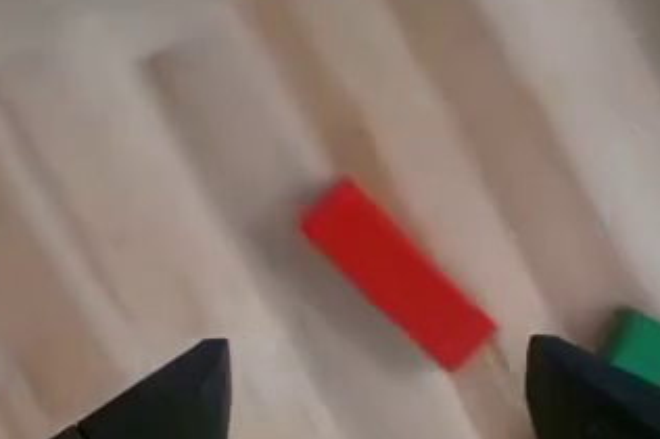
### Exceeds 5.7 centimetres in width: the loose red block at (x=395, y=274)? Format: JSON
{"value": false}

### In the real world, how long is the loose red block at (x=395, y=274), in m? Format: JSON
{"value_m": 0.077}

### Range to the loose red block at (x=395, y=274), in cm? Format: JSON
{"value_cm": 23.2}

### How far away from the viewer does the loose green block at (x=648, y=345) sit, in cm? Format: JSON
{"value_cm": 24.8}

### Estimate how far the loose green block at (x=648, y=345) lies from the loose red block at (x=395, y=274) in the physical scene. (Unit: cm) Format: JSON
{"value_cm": 10.0}

